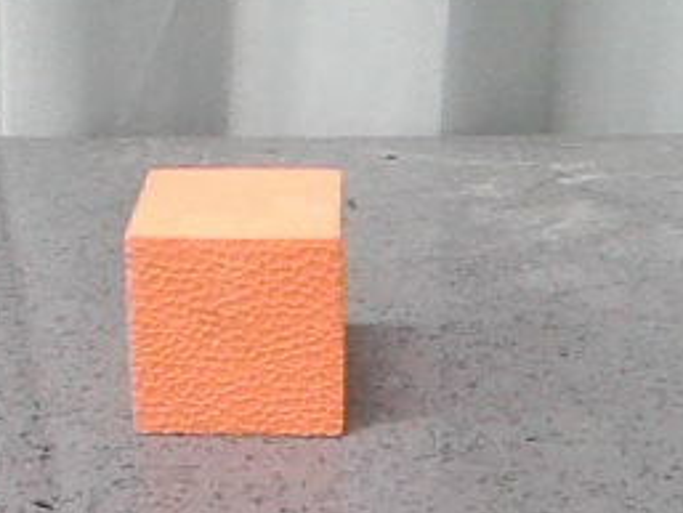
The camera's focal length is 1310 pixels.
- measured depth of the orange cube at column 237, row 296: 35.6 centimetres
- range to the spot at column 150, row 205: 37.3 centimetres
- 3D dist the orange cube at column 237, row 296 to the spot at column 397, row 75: 33.6 centimetres
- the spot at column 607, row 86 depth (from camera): 69.1 centimetres
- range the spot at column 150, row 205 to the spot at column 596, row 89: 37.6 centimetres
